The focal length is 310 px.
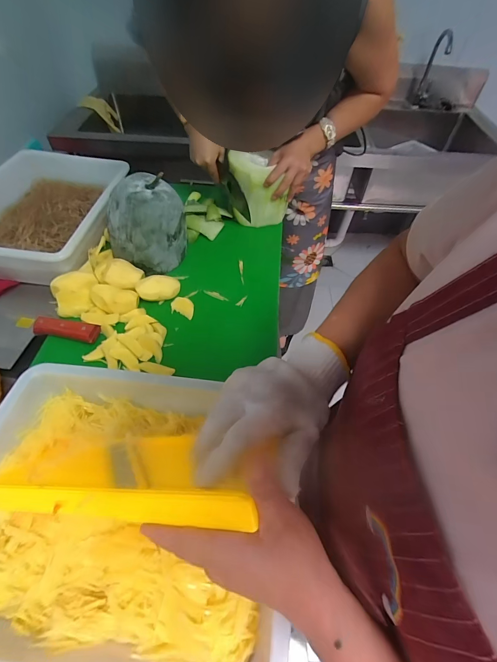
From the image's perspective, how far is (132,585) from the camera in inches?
13.88

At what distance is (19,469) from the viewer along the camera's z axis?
408 millimetres

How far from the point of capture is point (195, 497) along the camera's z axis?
244 mm

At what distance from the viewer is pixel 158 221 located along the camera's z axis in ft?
1.91

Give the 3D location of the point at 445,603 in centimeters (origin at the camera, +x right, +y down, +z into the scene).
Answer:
(10.0, 13.6, 16.9)

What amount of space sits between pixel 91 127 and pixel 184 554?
1.68 meters

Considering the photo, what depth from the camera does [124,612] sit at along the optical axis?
1.105 feet

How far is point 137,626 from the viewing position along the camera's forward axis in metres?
0.33

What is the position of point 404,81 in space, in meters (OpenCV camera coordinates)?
(0.741, -1.204, 1.378)

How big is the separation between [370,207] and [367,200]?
3.5 centimetres

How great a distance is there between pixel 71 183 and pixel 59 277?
14.18 inches

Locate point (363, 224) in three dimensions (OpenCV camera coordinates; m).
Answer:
(0.789, -0.757, 2.078)

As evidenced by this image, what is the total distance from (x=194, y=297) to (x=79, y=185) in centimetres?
48.1

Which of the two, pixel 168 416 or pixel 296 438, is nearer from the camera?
pixel 296 438

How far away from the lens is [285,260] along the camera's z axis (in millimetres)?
1072

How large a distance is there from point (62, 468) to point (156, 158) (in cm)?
118.5

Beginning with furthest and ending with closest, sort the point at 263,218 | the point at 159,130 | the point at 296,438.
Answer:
the point at 159,130 → the point at 263,218 → the point at 296,438

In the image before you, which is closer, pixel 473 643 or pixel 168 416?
pixel 473 643

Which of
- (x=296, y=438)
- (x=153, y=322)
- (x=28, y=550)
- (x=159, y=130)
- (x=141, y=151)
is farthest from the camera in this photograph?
(x=159, y=130)

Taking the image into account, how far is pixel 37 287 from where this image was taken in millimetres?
660

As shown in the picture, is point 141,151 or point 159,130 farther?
point 159,130

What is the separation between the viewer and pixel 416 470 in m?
0.19

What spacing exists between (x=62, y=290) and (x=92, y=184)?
36.8 cm
